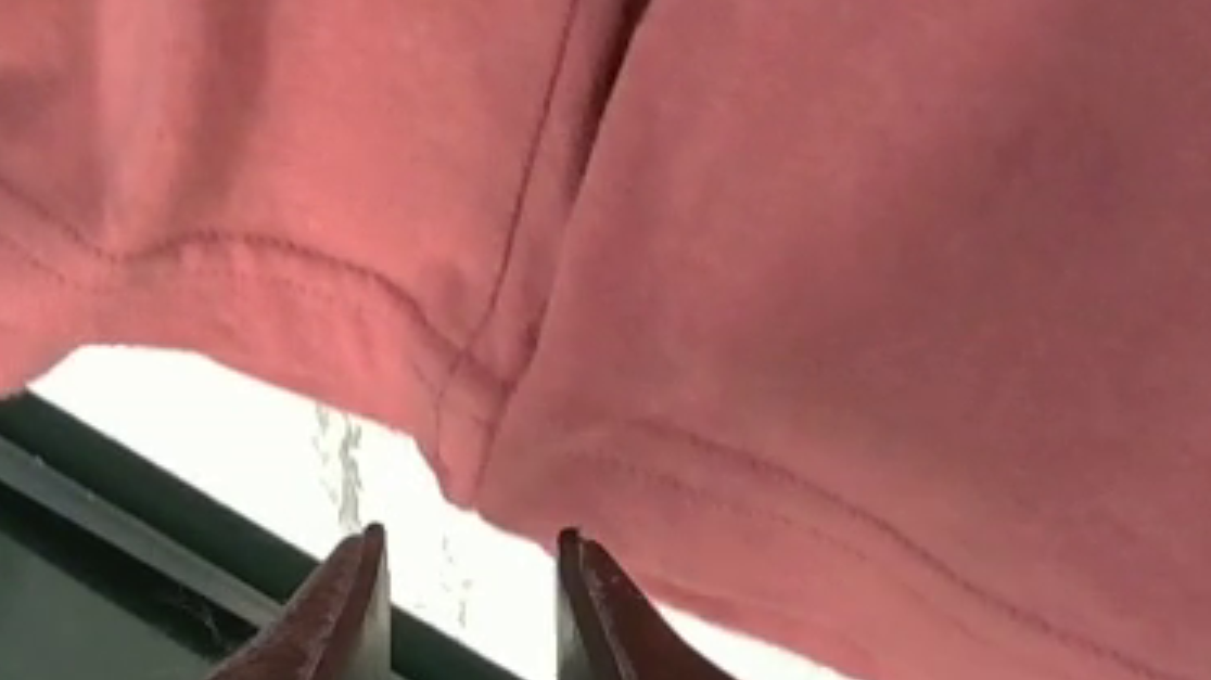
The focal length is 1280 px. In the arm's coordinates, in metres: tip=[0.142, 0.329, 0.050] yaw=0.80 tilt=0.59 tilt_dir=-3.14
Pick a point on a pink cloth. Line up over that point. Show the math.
Pink cloth: pixel (877, 102)
Where the gripper would land: (535, 489)
Offset right in the picture ≈ 0.035 m
Offset up in the picture ≈ 0.051 m
Picture right, in the arm's axes = (cos(yaw), sin(yaw)) = (cos(0.80), sin(0.80)) = (0.697, 0.717)
Picture up, in the arm's axes = (-sin(yaw), cos(yaw)) = (-0.717, 0.697)
Move = offset right × picture right + offset up × picture up = 0.035 × (0.697, 0.717) + 0.051 × (-0.717, 0.697) = (-0.012, 0.061) m
Goal = tip + move = (0.142, 0.329) + (-0.012, 0.061) = (0.130, 0.390) m
Distance to move = √((-0.012)² + 0.061²) = 0.062 m
Lined up already (within 0.02 m)? 0.062 ≥ 0.02, so no
